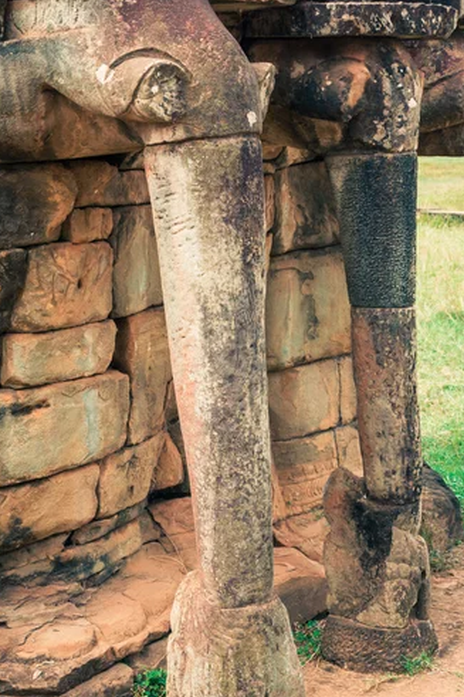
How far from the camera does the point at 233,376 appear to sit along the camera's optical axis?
3.82m

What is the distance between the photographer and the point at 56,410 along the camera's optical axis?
15.5 ft

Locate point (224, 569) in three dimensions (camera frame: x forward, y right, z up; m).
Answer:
(3.87, -0.02, -0.66)

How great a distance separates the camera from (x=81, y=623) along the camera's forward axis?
4.74 m

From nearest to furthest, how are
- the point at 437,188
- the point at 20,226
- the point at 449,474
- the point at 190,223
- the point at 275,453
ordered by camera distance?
the point at 190,223, the point at 20,226, the point at 275,453, the point at 449,474, the point at 437,188

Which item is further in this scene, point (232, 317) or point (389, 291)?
point (389, 291)

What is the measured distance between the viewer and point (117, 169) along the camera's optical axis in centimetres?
487

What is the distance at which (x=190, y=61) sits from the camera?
3754 mm

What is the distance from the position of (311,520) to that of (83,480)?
1.60m

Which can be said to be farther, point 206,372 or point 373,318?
point 373,318

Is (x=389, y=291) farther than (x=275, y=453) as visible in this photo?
No

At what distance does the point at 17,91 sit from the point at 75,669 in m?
1.99

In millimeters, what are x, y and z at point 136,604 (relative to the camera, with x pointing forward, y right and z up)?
(4958, -365, -981)

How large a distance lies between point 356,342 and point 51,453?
4.02 ft

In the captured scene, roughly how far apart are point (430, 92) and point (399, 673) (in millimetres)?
2410

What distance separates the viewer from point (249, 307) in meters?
3.87

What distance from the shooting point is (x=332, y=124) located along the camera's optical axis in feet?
15.8

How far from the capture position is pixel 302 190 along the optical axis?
6.00 metres

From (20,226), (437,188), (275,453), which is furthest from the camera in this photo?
(437,188)

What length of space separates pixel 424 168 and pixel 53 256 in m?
13.6

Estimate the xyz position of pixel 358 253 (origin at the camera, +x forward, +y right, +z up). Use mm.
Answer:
(4926, 483, 363)

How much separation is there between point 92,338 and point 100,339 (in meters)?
0.04

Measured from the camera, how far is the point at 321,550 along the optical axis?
5.84 m
